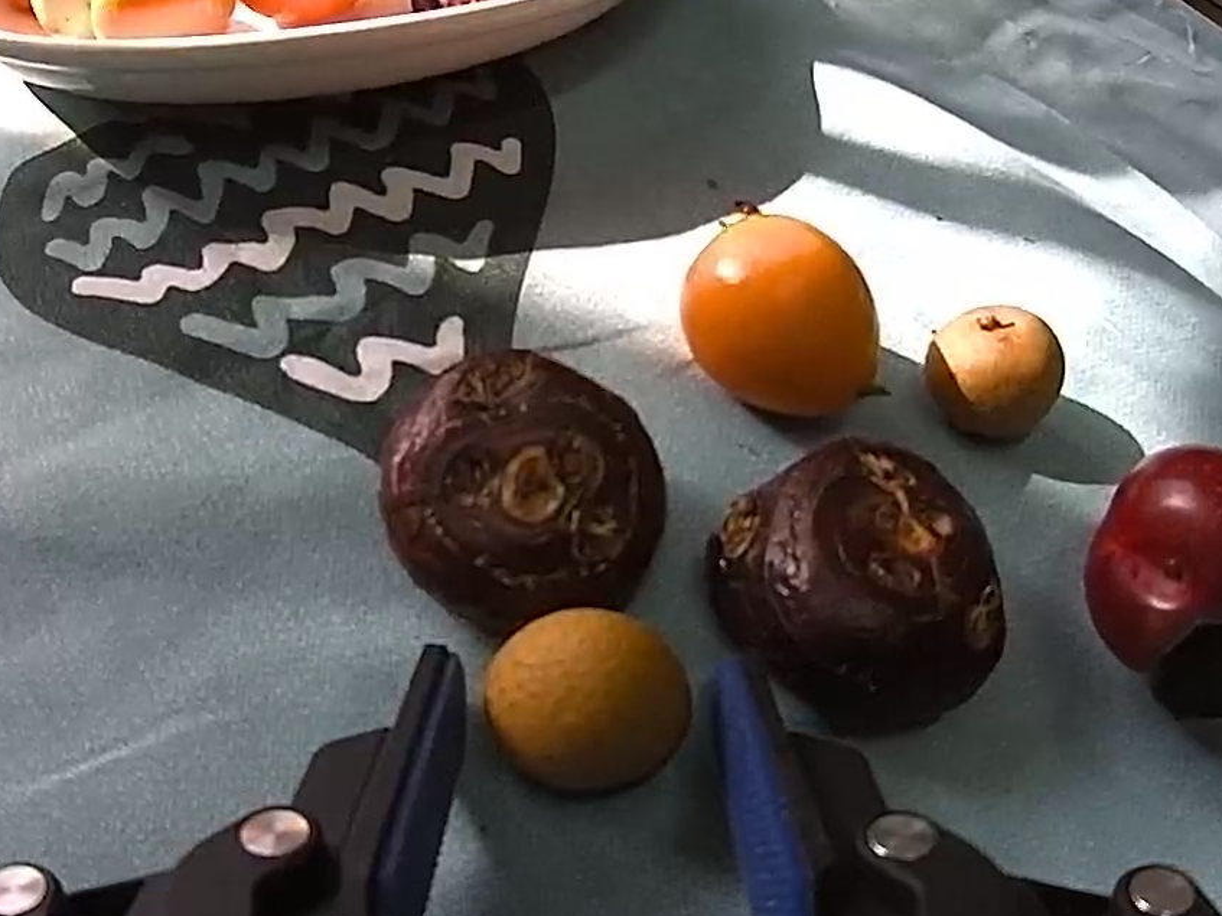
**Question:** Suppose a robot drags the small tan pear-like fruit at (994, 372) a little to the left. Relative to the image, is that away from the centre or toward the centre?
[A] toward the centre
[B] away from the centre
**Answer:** A

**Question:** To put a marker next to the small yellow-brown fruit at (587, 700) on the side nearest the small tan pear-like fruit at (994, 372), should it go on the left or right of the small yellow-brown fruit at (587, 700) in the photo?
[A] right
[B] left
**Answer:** A

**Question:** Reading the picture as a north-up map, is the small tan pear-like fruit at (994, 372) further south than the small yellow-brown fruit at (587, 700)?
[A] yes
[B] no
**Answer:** B

